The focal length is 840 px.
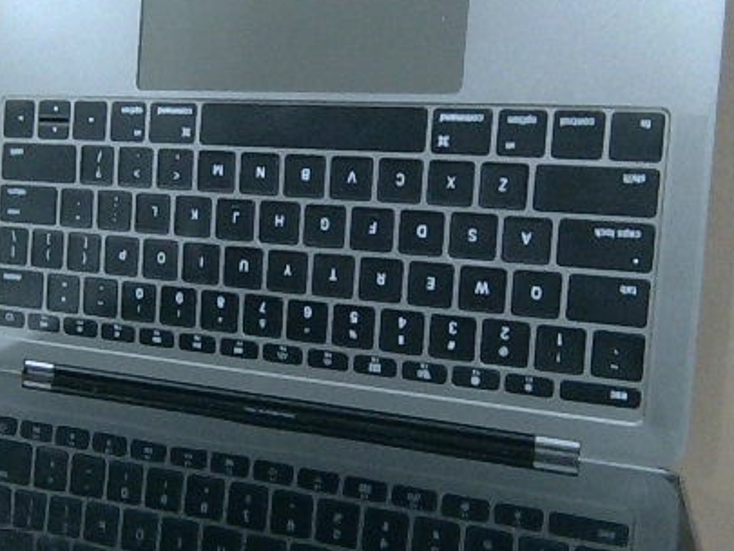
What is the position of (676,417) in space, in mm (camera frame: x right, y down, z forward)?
(103, 48, 286)

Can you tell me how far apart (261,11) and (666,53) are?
150 mm

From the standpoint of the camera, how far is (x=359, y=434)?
32.1cm

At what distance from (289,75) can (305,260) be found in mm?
72

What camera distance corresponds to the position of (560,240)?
295 mm

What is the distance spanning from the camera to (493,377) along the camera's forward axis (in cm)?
30.4

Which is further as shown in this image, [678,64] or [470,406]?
[470,406]

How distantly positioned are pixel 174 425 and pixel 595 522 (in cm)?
15.9

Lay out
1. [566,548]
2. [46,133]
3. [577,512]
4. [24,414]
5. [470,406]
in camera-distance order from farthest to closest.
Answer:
[46,133] > [24,414] > [470,406] > [577,512] > [566,548]

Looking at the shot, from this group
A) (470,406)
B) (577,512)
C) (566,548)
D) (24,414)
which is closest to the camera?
(566,548)

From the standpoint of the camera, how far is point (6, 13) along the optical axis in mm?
363

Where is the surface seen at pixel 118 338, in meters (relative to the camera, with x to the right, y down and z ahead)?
(-0.105, 0.026, 0.350)

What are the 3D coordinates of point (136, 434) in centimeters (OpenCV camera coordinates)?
(-8.8, 6.1, 31.8)

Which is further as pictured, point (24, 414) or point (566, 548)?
point (24, 414)

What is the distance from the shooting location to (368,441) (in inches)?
12.58

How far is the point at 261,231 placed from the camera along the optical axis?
0.328 m

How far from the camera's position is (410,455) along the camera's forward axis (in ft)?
1.015

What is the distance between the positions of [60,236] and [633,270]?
234 mm

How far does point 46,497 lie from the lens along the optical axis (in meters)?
0.270

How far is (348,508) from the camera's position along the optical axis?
0.273 m

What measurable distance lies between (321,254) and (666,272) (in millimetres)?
123

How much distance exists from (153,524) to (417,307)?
0.393 ft

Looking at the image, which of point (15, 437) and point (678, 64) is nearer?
point (678, 64)
